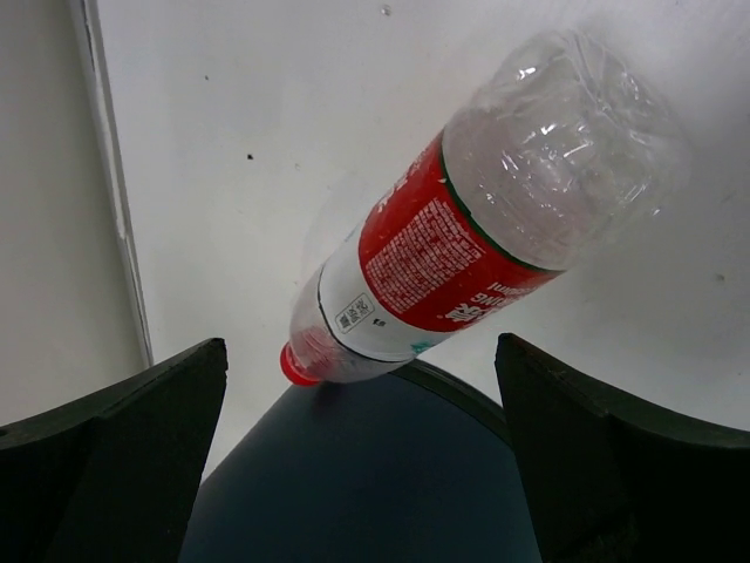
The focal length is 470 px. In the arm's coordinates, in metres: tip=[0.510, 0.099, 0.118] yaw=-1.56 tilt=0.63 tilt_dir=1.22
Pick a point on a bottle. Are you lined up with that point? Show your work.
Bottle: at (564, 149)
Going straight down, the gripper lands at: (398, 305)
Error right in the image: about 0.042 m
Error up in the image: about 0.064 m
Image right, in the arm's axes = (cos(yaw), sin(yaw)) = (cos(-1.56), sin(-1.56)) = (0.011, -1.000)
Image up, in the arm's axes = (-sin(yaw), cos(yaw)) = (1.000, 0.011)
Move = error right * image right + error up * image up = 0.042 * (0.011, -1.000) + 0.064 * (1.000, 0.011) = (0.064, -0.041) m
New position = tip + move = (0.510, 0.099) + (0.064, -0.041) = (0.574, 0.058) m
Distance to move = sqrt(0.064^2 + (-0.041)^2) = 0.076 m
Lined up (within 0.02 m)? 0.076 >= 0.02, so no
